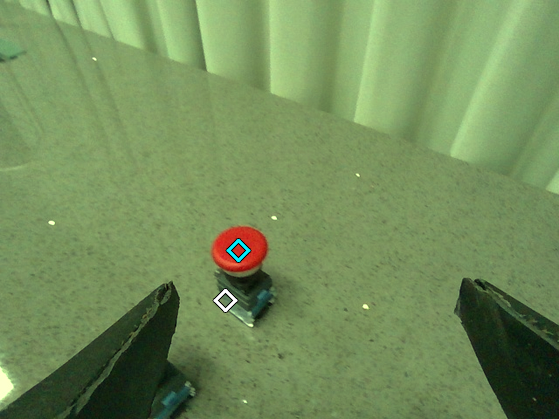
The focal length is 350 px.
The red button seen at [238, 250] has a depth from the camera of 227 mm.
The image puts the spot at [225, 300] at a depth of 271 mm.
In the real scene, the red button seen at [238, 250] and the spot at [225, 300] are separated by 64 mm, point to point.
